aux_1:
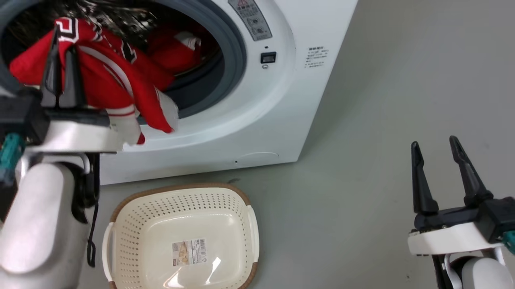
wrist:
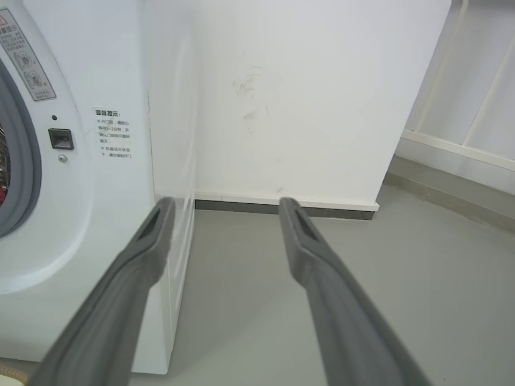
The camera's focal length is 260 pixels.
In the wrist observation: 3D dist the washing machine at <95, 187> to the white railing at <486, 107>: 157.2 centimetres.
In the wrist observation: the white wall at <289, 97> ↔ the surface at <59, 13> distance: 71.5 centimetres.
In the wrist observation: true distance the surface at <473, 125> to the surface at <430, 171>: 26.0 centimetres.
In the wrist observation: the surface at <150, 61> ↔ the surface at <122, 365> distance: 24.6 centimetres.
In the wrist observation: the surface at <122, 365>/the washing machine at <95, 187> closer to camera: The surface at <122, 365>.
